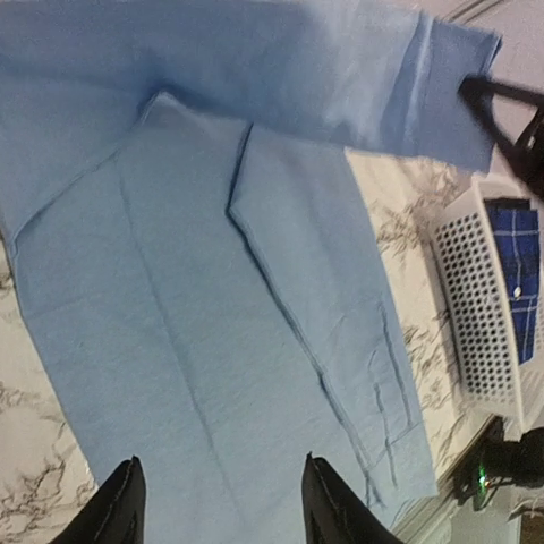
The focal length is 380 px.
### How far away does the blue cloth located at [209, 312] sit from the point where this was shot? Answer in meters. Leave out the unit.
0.289

### Need the left-right offset of the blue cloth located at [209, 312] wrt the fingertips. Answer in meters.
left: 0.010

